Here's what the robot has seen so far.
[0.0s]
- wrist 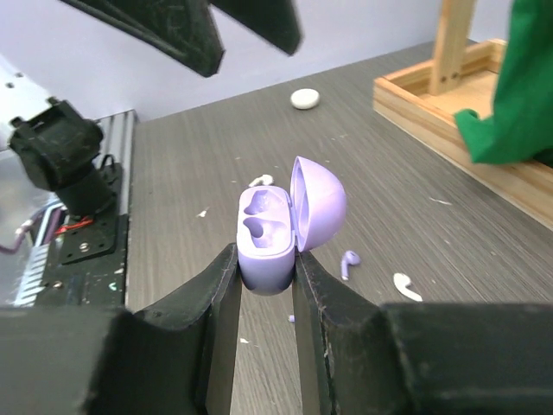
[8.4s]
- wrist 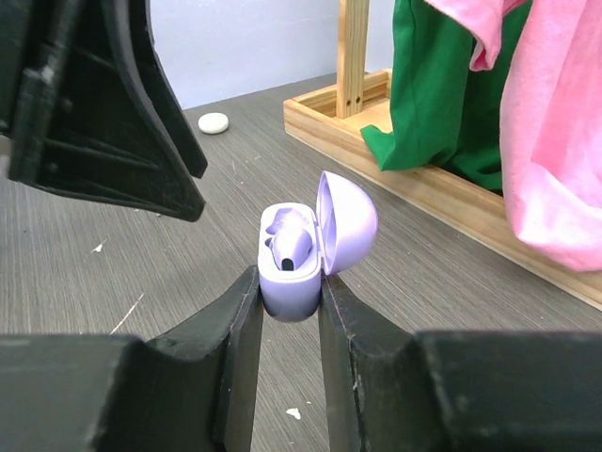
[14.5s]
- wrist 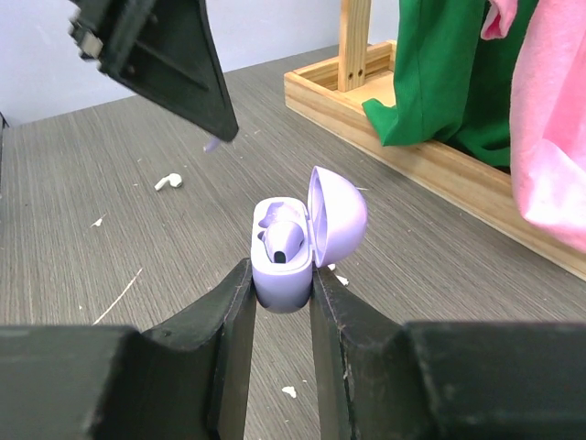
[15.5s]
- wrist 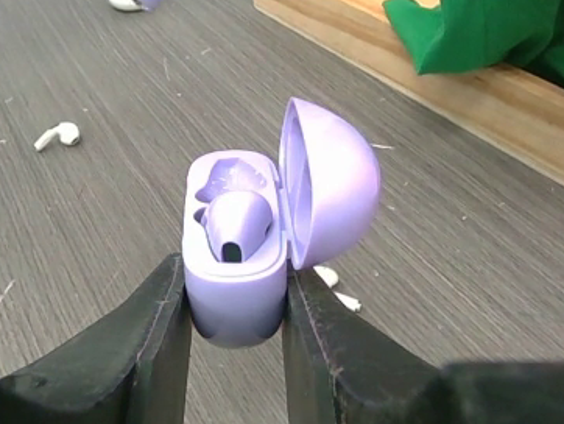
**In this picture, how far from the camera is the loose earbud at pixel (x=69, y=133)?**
About 42.7 centimetres from the camera.

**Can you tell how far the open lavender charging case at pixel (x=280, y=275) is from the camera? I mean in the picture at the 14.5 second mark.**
It's roughly 11.1 centimetres from the lens.

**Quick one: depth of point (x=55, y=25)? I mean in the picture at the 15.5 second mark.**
56.2 centimetres.

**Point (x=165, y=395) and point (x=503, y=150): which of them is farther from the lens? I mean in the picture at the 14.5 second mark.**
I'd go with point (x=503, y=150).

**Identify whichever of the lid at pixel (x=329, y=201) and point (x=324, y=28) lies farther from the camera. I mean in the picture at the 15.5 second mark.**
Point (x=324, y=28), I'd say.

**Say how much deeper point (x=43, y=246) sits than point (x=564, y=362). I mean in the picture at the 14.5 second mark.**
That's about 33.8 centimetres.

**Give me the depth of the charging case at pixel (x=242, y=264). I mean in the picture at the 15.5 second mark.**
That's 11.3 centimetres.

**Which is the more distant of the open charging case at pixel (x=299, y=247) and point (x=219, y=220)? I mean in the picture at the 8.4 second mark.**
My answer is point (x=219, y=220).

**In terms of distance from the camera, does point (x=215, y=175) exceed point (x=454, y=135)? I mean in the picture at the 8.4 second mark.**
yes

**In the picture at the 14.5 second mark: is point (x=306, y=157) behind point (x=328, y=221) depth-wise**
yes

